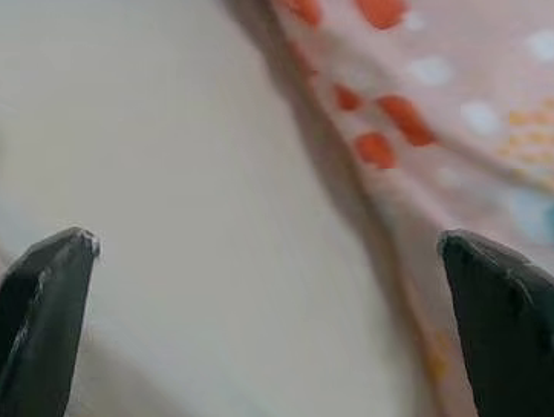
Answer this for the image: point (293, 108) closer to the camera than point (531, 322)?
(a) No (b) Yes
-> (a)
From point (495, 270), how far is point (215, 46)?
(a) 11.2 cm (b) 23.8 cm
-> (b)
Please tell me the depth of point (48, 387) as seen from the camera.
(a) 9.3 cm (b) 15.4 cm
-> (a)
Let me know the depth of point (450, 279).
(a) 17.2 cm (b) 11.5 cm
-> (b)
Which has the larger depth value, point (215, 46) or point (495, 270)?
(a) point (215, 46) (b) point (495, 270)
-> (a)
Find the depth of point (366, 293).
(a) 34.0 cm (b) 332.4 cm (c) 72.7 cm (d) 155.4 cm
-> (a)
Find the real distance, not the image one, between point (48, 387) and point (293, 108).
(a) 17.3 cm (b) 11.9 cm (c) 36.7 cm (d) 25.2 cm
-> (d)
